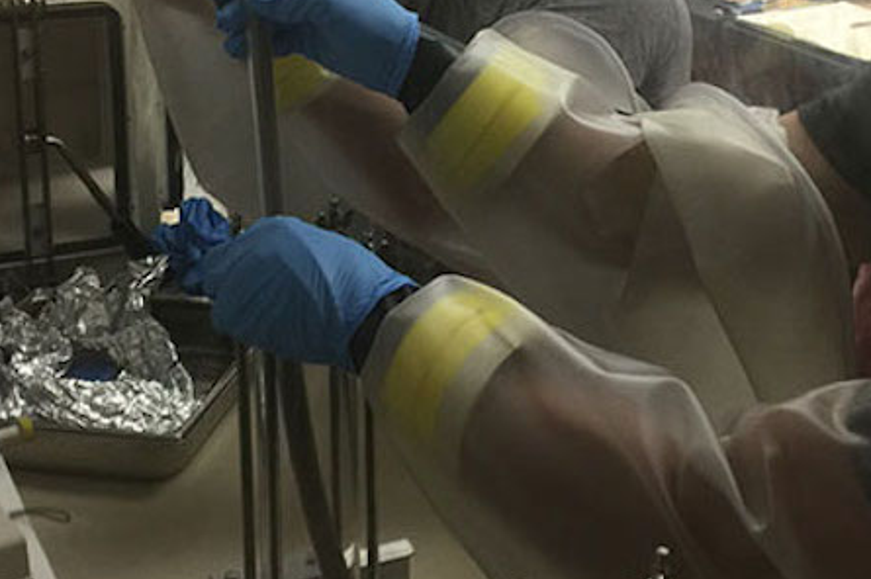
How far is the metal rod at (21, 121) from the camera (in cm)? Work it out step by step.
Endpoints: (20, 9), (27, 262)
True size ≈ 33.9 cm
Size in the image = √((27 − 20)² + (262 − 9)²) = 253 px
Focal length ≈ 1300 px
Depth = focal length × true size / size in the image = 1300 × 33.9 / 253 = 174.2 cm
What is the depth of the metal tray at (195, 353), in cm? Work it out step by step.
Endpoints: (24, 474), (198, 305)
True size ≈ 27.2 cm
Size in the image = √((198 − 24)² + (474 − 305)²) = 243 px
Depth = focal length × true size / size in the image = 1300 × 27.2 / 243 = 145.5 cm
